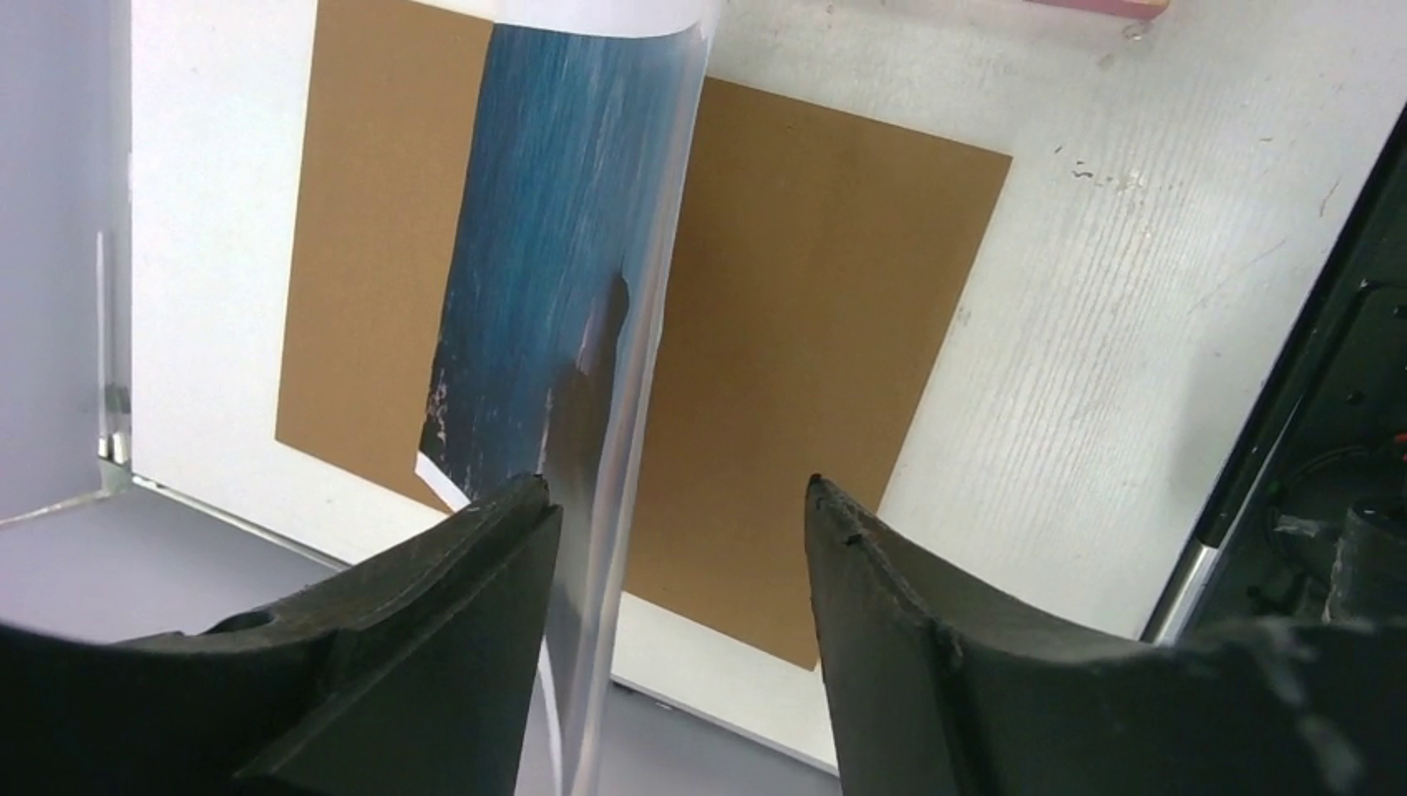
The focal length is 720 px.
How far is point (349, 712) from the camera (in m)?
0.06
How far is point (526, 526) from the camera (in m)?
0.12
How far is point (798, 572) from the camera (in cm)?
42.1
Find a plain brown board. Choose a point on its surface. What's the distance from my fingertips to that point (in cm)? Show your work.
Where the fingertips would meet: at (674, 488), depth ≈ 14.9 cm
Plain brown board: at (837, 203), depth ≈ 36.7 cm
Ahead = object depth - fingertip depth = 36.7 - 14.9 = 21.8 cm
Right of the fingertips ≈ 7.6 cm
Down from the fingertips ≈ -12.1 cm
Total distance = sqrt(ahead^2 + right^2 + down^2) = sqrt(21.8^2 + 7.6^2 + (-12.1)^2) = 26.1 cm
